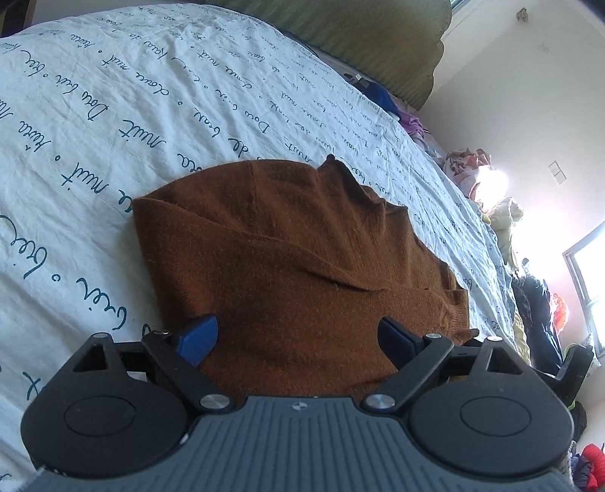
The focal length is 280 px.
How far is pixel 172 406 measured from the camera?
0.184ft

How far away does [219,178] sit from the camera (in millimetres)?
208

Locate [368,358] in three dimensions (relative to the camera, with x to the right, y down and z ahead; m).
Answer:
(0.054, 0.078, 0.199)

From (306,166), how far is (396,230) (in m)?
0.163

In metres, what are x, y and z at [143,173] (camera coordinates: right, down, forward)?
(-0.112, -0.059, 0.177)

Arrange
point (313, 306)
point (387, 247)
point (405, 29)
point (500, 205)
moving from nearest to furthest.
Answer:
point (313, 306) → point (387, 247) → point (500, 205) → point (405, 29)

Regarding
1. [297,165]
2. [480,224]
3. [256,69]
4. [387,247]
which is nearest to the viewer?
[297,165]

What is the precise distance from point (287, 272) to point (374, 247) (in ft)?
0.495

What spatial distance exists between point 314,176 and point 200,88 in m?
0.165

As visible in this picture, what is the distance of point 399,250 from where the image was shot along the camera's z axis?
34.7 cm

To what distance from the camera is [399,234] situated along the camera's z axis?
0.369 m

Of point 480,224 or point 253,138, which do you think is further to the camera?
point 480,224

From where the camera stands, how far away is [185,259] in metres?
0.157

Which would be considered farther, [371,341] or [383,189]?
[383,189]

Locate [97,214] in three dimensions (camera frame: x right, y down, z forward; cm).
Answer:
(-12.5, -2.5, 14.2)

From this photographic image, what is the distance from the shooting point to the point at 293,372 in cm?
15.0

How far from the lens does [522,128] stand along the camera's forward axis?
4.991ft

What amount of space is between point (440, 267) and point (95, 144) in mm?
466

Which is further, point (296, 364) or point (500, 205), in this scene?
point (500, 205)

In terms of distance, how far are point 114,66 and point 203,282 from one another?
24.6 cm

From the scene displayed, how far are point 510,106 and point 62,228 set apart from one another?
8.553 feet

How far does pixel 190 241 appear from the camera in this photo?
16.4 centimetres

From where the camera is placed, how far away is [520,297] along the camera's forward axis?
744mm
